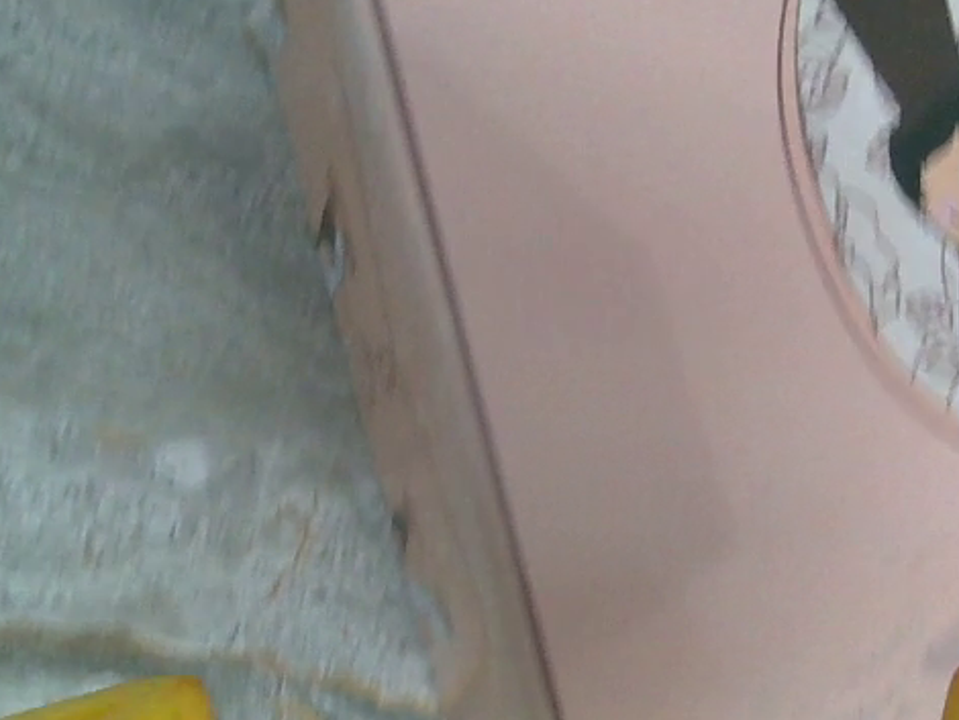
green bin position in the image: Can't see any green bin
pixel of the pink tin: <676, 333>
